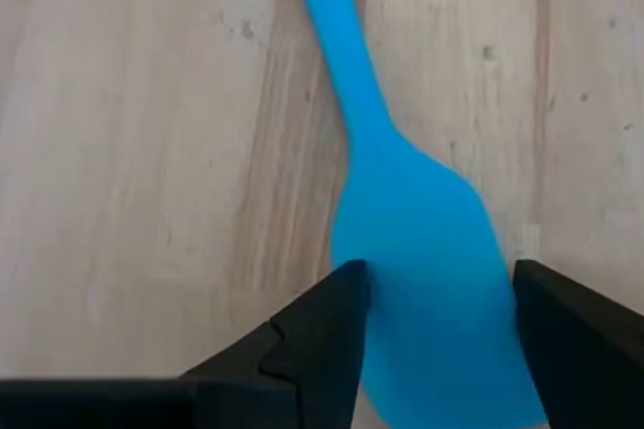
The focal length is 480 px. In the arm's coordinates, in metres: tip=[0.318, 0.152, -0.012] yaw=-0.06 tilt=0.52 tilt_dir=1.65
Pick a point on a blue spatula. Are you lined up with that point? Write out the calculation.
Blue spatula: pixel (425, 262)
Going straight down, the gripper lands at: (437, 277)
Offset right in the image ≈ -0.002 m
Offset up in the image ≈ 0.004 m
Image right, in the arm's axes = (cos(yaw), sin(yaw)) = (cos(-0.06), sin(-0.06)) = (0.998, -0.060)
Image up, in the arm's axes = (-sin(yaw), cos(yaw)) = (0.060, 0.998)
Move = offset right · image right + offset up · image up = -0.002 · (0.998, -0.060) + 0.004 · (0.060, 0.998) = (-0.002, 0.004) m
Target = tip + move = (0.318, 0.152) + (-0.002, 0.004) = (0.316, 0.156) m
Distance to move = √((-0.002)² + 0.004²) = 0.004 m
Lined up (within 0.02 m)? 0.004 < 0.02, so yes
